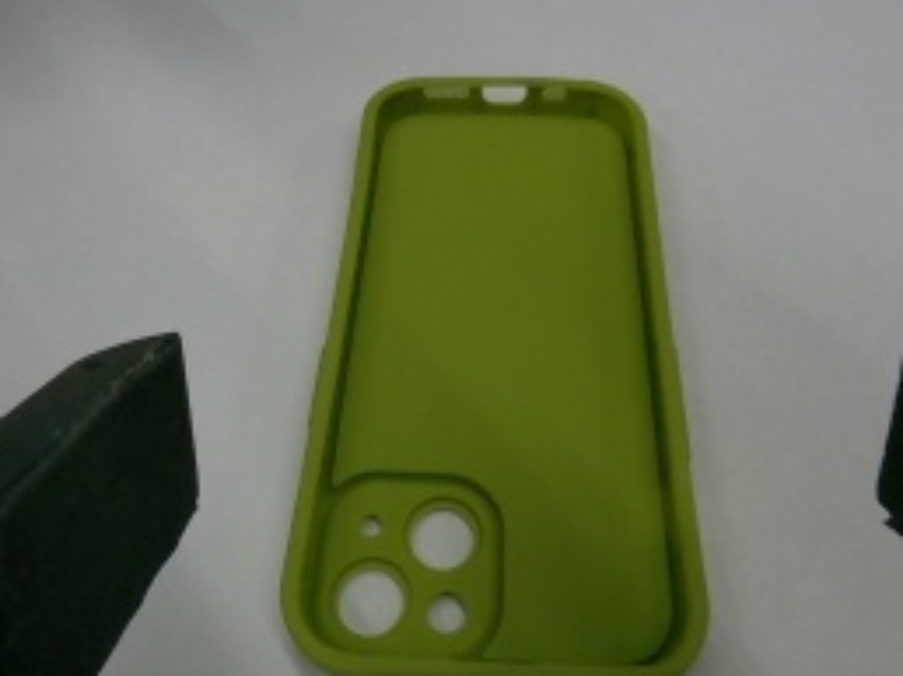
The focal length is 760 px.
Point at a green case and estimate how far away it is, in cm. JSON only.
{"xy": [498, 506], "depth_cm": 15.8}
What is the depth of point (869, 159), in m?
0.22
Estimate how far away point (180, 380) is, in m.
0.09
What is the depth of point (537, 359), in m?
0.18
